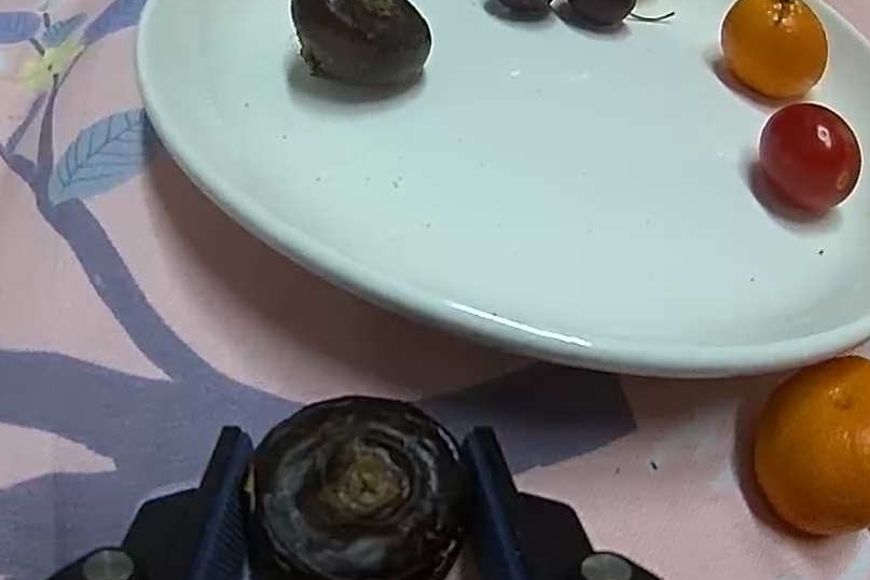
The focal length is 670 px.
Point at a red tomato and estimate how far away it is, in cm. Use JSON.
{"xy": [812, 157], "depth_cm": 14.5}
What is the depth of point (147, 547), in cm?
8.5
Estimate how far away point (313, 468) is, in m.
0.105
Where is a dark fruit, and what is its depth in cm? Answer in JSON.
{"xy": [356, 527], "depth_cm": 9.9}
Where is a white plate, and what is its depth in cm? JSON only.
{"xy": [554, 196], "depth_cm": 16.7}
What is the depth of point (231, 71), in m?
0.190
